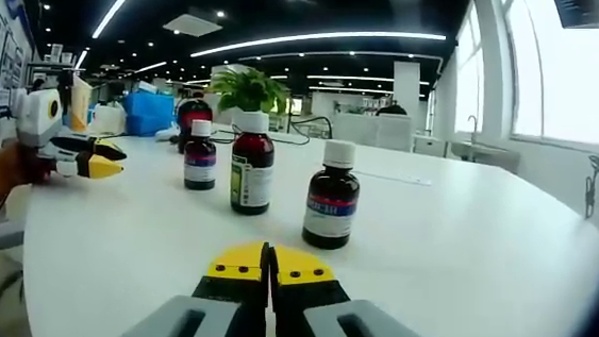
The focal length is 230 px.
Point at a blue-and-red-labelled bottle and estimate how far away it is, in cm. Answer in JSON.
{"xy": [331, 196], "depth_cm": 18.6}
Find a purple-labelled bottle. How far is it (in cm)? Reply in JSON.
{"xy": [200, 156], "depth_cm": 30.2}
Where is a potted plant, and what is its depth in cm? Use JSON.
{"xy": [246, 89], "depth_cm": 95.2}
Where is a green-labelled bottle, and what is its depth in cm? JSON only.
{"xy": [251, 164], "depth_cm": 23.7}
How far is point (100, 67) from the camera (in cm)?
504.8
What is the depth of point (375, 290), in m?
0.127
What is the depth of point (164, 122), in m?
0.741
